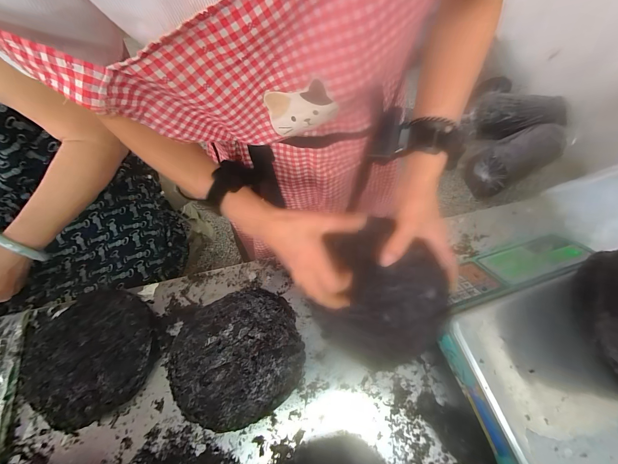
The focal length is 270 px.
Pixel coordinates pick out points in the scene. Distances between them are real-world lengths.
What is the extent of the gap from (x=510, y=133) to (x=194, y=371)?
1.674 m

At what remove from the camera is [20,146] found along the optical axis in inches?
18.03

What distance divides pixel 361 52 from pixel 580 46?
1.734 metres

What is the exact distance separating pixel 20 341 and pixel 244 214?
0.496m

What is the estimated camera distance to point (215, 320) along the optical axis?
0.468m

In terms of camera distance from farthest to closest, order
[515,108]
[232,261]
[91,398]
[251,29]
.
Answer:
[515,108] → [232,261] → [91,398] → [251,29]

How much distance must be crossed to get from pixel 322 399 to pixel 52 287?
624mm

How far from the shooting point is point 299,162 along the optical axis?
0.366 metres

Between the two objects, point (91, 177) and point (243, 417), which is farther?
point (91, 177)

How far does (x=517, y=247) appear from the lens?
1.793 feet

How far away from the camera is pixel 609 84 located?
3.841 ft

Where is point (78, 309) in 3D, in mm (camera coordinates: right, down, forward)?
(-403, 136, 478)

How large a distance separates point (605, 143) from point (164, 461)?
181.8 centimetres

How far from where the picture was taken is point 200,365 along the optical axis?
0.438 meters

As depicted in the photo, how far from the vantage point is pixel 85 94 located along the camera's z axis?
0.177 meters

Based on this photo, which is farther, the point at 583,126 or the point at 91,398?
the point at 583,126

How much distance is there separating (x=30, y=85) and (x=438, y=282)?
610 millimetres

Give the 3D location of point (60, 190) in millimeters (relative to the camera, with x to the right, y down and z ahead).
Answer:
(-391, -66, 429)

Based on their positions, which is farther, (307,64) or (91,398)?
(91,398)

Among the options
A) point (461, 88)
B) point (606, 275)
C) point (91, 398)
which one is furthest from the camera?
point (91, 398)

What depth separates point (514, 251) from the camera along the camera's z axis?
53.9cm

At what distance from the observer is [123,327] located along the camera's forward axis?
0.470 m

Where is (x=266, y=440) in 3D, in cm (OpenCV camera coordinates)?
(-6.6, 32.5, 42.5)
